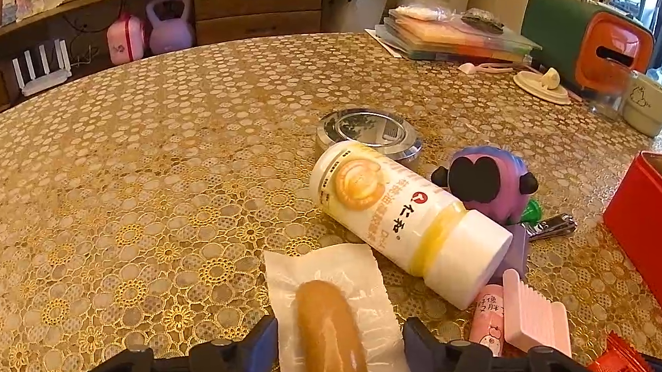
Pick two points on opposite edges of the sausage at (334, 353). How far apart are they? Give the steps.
Real size ≈ 2.3 cm
Endpoints: (303, 358), (364, 350)
Apparent size = √((364 − 303)² + (358 − 350)²) = 62 px
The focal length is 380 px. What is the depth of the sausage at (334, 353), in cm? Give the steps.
Depth = focal length × real size ÷ apparent size = 380 × 2.3 ÷ 62 = 14.1 cm
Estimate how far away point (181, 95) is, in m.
0.344
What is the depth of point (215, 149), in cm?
27.5
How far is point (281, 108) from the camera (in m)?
0.328
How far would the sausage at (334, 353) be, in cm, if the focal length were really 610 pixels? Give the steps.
Depth = focal length × real size ÷ apparent size = 610 × 2.3 ÷ 62 = 22.6 cm
